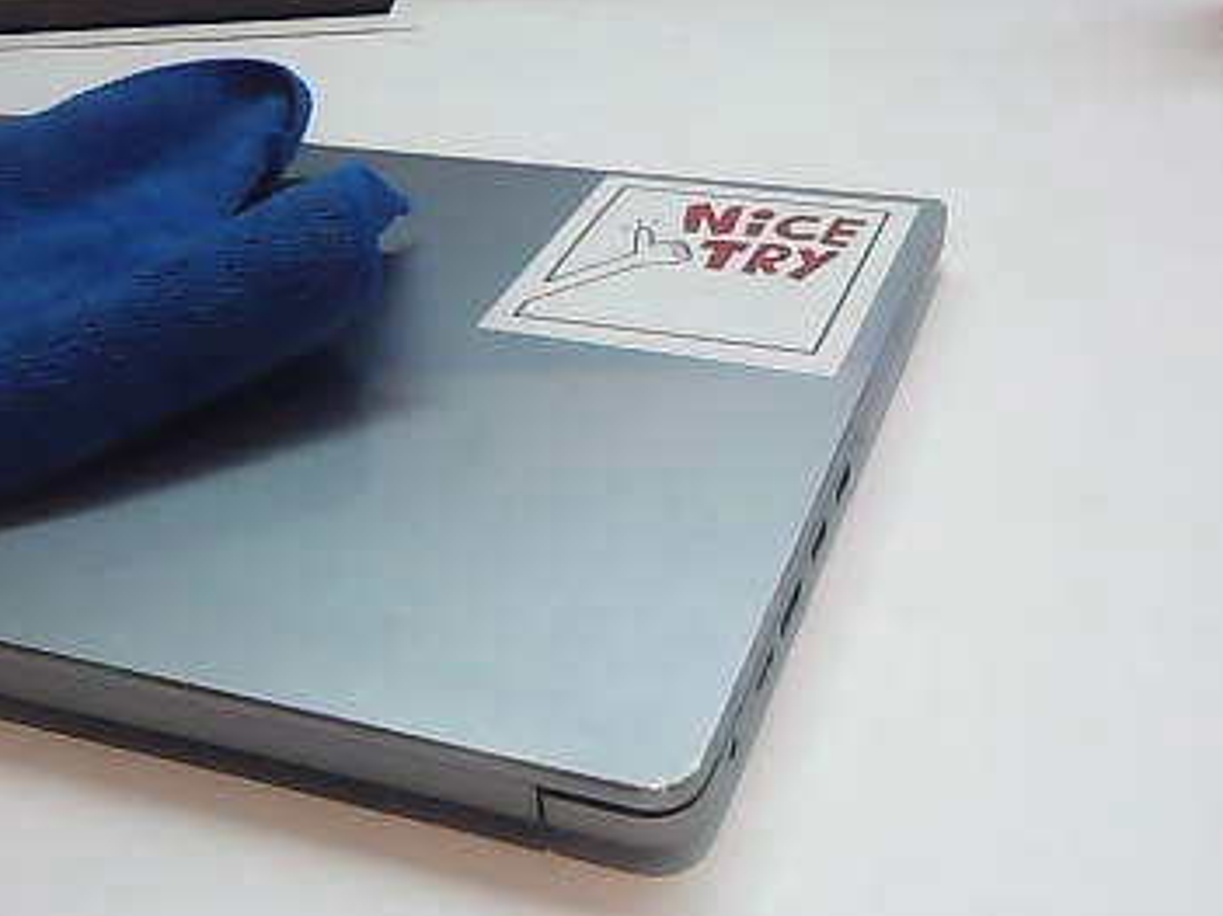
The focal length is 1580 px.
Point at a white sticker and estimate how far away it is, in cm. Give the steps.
Location: (764, 280)
Edge pixels: (548, 246), (876, 290)
Span in the image = √((876 - 548)² + (290 - 246)²) = 331 px
Physical span ≈ 8.8 cm
Distance from the camera = focal length × physical span / span in the image = 1580 × 8.8 / 331 = 42.0 cm
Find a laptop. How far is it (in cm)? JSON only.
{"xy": [475, 569], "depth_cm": 31.2}
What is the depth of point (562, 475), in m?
0.336
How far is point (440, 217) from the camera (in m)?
0.444
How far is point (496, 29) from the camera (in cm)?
62.5
